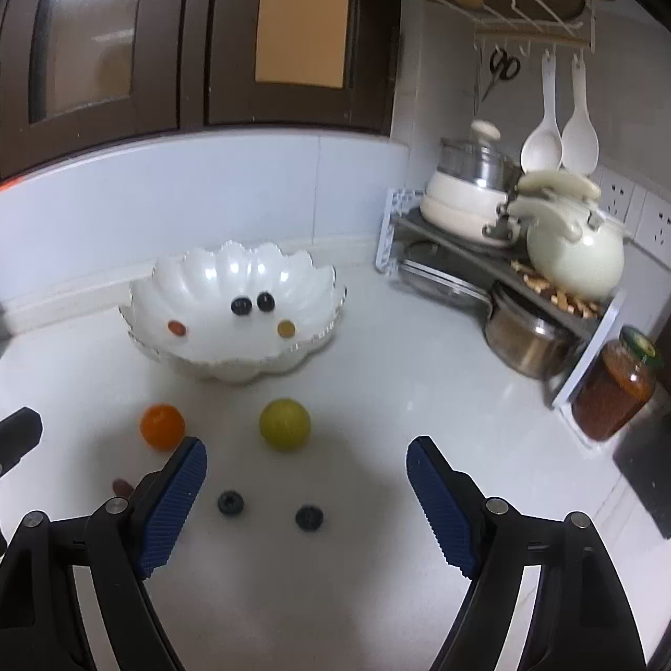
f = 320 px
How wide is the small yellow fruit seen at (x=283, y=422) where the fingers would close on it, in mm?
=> Looks like 46 millimeters.
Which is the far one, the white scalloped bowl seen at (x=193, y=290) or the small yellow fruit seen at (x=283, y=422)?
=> Looks like the white scalloped bowl.
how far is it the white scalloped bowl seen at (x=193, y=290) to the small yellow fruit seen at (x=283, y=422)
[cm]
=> About 28.9 centimeters, straight-line.
